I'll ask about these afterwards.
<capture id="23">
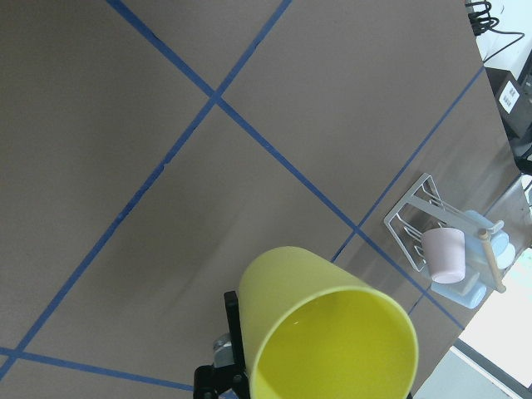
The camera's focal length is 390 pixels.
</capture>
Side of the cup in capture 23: right.
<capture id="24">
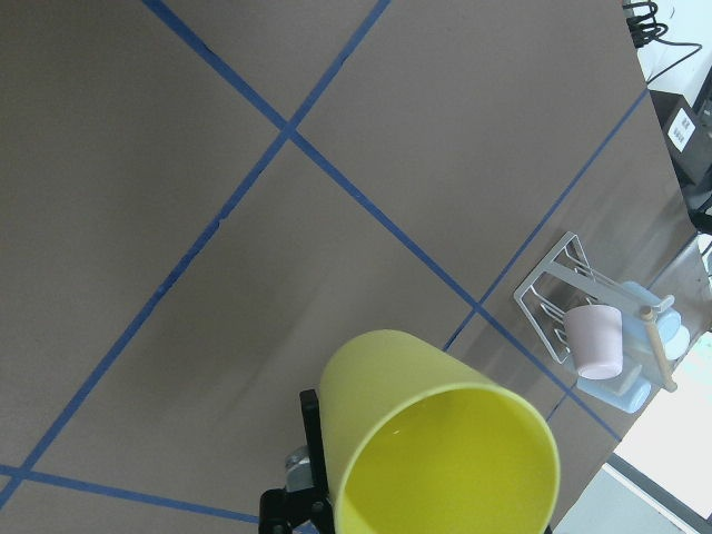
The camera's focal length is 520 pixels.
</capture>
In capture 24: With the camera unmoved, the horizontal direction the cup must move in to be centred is left.
